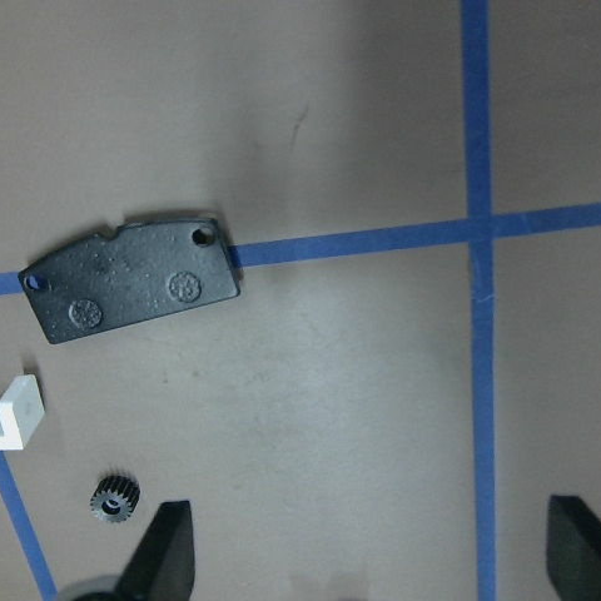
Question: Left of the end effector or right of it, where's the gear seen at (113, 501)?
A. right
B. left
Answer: B

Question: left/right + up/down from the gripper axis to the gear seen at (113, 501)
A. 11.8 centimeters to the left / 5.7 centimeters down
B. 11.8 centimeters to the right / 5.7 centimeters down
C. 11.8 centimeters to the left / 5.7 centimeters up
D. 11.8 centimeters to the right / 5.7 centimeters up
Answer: A

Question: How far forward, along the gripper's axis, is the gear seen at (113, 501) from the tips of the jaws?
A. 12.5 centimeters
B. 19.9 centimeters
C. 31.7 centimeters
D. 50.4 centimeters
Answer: A

